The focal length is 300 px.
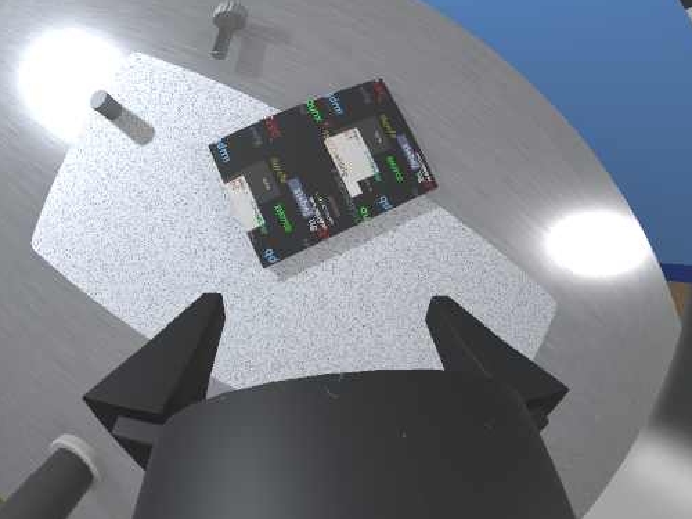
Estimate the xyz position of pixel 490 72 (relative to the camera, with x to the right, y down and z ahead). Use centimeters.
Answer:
(20.3, -24.8, 32.8)

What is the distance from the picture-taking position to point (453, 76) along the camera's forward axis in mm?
316

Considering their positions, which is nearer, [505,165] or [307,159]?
[307,159]

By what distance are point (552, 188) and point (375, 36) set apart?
0.996ft

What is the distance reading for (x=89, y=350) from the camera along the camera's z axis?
9.62 inches

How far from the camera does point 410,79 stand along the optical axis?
0.305m

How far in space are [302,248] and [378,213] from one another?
0.080 m

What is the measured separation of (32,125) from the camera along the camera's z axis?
0.693 ft

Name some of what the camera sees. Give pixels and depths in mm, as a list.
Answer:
- cylinder [105, 105]: 211 mm
- bolt [229, 21]: 238 mm
- book [321, 169]: 278 mm

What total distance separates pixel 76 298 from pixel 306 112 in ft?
1.054

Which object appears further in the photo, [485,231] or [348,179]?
[485,231]

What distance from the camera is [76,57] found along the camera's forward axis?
219mm

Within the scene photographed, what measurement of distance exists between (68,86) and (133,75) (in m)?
0.106

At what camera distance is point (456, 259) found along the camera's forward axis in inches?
12.61

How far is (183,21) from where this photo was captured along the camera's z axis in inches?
9.80

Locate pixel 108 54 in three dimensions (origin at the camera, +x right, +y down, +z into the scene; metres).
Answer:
(-0.281, -0.258, 0.231)

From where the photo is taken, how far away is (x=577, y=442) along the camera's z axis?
0.405 metres
